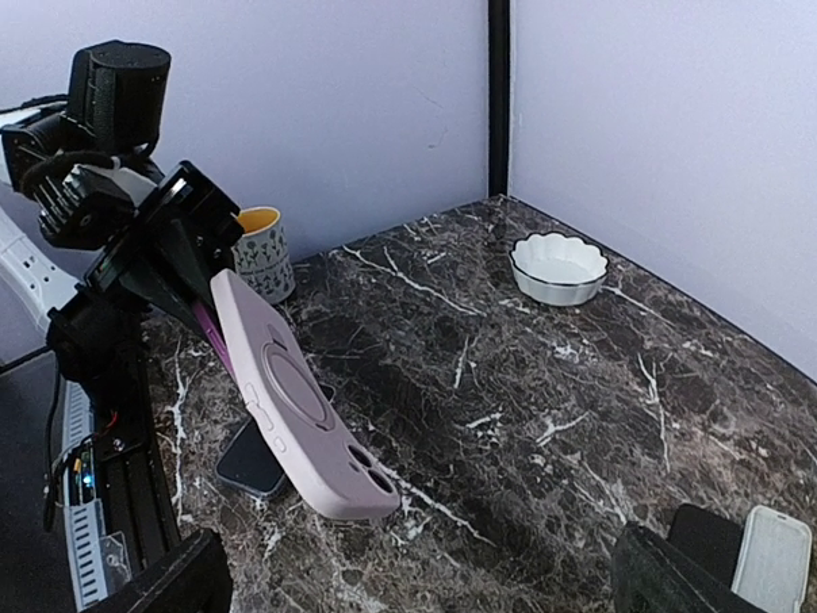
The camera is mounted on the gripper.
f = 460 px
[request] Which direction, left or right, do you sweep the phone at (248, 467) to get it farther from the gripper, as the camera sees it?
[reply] Left
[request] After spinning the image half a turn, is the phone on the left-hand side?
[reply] No
